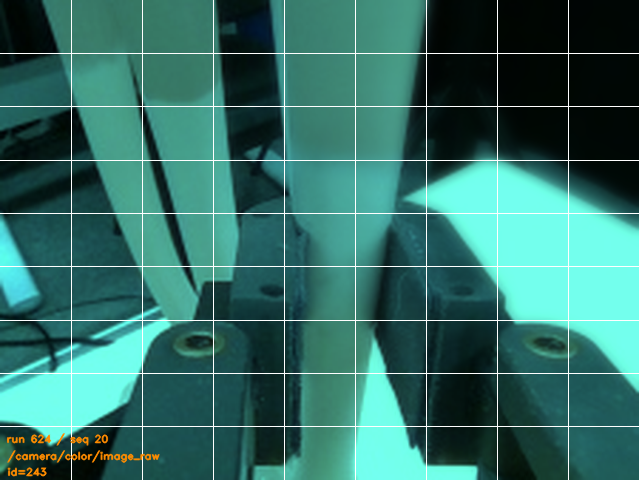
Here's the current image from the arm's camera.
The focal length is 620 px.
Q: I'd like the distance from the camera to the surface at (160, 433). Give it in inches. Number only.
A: 2.4
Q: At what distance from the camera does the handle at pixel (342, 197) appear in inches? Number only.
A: 3.7
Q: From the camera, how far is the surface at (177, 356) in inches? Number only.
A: 2.8
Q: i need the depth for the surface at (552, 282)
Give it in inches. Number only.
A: 19.9
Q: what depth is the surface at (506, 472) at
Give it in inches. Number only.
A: 3.1
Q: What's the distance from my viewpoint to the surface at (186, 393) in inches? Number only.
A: 2.6
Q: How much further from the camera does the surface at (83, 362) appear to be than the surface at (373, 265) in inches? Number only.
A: 13.5
